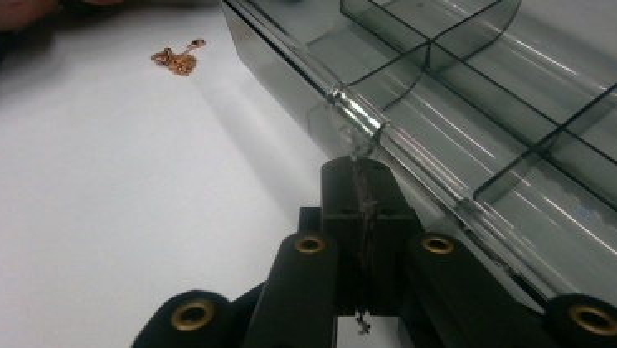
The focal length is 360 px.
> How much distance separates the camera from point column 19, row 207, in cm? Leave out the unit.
15.2
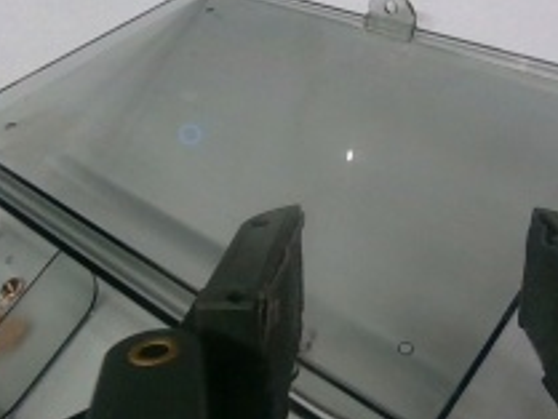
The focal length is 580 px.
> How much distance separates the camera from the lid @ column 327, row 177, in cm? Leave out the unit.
18.6
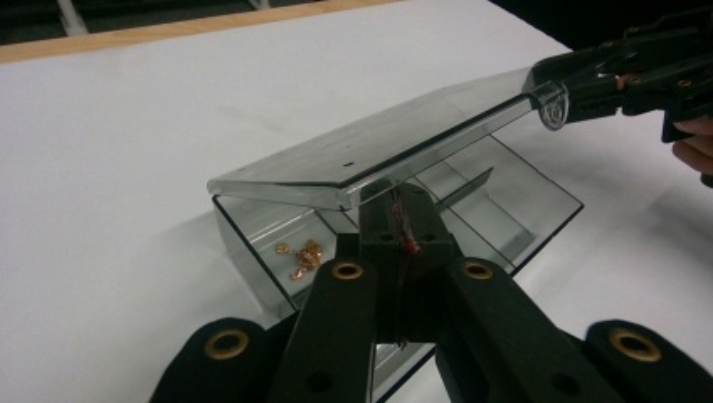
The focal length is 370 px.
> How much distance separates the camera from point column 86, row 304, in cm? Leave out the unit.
18.4
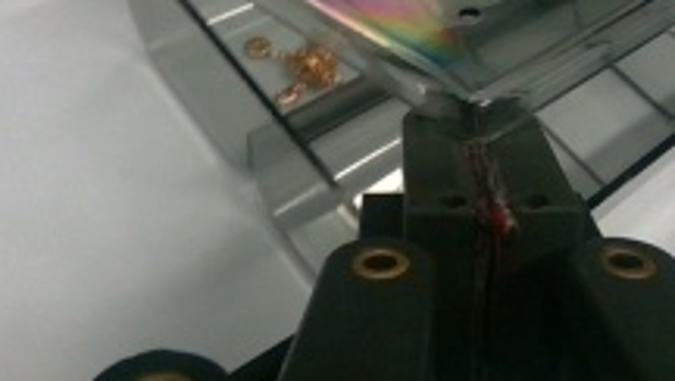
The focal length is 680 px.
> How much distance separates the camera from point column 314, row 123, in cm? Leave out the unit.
18.1
